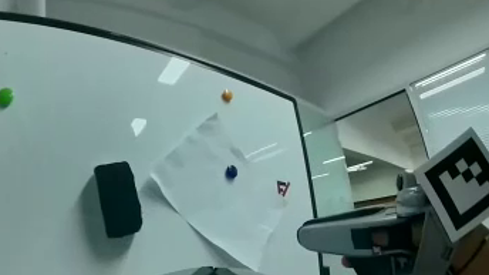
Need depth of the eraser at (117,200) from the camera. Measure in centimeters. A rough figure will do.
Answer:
30 cm.
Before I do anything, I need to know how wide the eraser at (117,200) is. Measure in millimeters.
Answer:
57 mm.
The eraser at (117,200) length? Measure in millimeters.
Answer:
112 mm.
